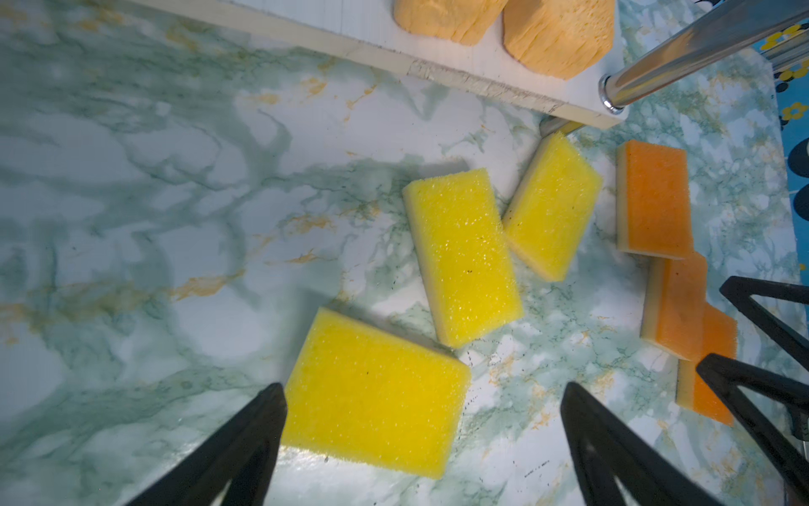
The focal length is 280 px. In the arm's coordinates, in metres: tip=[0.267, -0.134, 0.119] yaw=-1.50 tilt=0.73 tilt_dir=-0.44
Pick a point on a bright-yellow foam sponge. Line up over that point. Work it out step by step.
Bright-yellow foam sponge: at (375, 391)
Going straight down, the gripper lands at: (361, 344)
Offset right in the image ≈ 0.009 m
Offset up in the image ≈ -0.027 m
Image right, in the arm's axes = (cos(yaw), sin(yaw)) = (cos(-1.50), sin(-1.50)) = (0.071, -0.997)
Image up, in the arm's axes = (-sin(yaw), cos(yaw)) = (0.997, 0.071)
Move = offset right * image right + offset up * image up = 0.009 * (0.071, -0.997) + (-0.027) * (0.997, 0.071) = (-0.026, -0.011) m
New position = tip + move = (0.267, -0.134) + (-0.026, -0.011) = (0.241, -0.145) m
Length of the move = sqrt((-0.026)^2 + (-0.011)^2) = 0.028 m
Lined up to begin with (within 0.02 m)? 0.028 >= 0.02, so no
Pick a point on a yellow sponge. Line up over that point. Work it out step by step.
Yellow sponge: at (549, 213)
Going straight down, the gripper lands at: (361, 344)
Offset right in the image ≈ 0.161 m
Offset up in the image ≈ 0.090 m
Image right, in the arm's axes = (cos(yaw), sin(yaw)) = (cos(-1.50), sin(-1.50)) = (0.071, -0.997)
Image up, in the arm's axes = (-sin(yaw), cos(yaw)) = (0.997, 0.071)
Move = offset right * image right + offset up * image up = 0.161 * (0.071, -0.997) + 0.090 * (0.997, 0.071) = (0.101, -0.154) m
New position = tip + move = (0.267, -0.134) + (0.101, -0.154) = (0.368, -0.288) m
Length of the move = sqrt(0.101^2 + (-0.154)^2) = 0.184 m
Lined up to begin with (within 0.02 m)? 0.184 >= 0.02, so no
